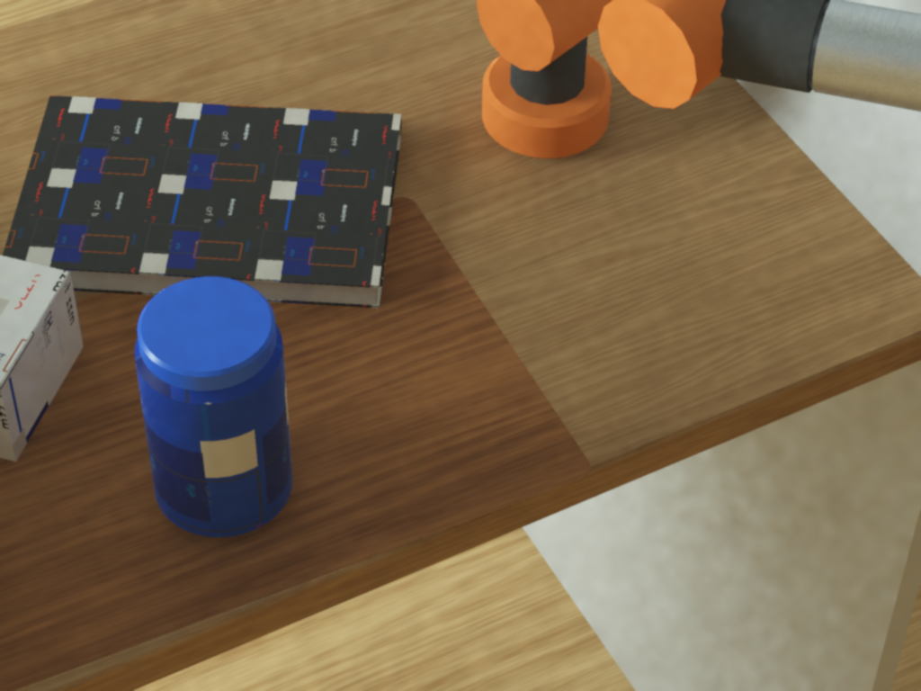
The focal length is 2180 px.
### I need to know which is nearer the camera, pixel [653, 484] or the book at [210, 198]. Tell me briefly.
The book at [210, 198], it seems.

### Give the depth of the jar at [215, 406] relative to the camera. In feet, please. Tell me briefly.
Roughly 4 ft.

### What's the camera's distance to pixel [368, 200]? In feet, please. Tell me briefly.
Roughly 5 ft from the viewpoint.

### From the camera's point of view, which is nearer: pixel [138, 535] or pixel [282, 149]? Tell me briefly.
The closer one is pixel [138, 535].

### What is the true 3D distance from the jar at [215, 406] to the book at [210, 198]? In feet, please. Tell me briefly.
About 1 ft, straight-line.

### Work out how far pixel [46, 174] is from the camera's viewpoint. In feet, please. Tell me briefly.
Its depth is about 5 ft.

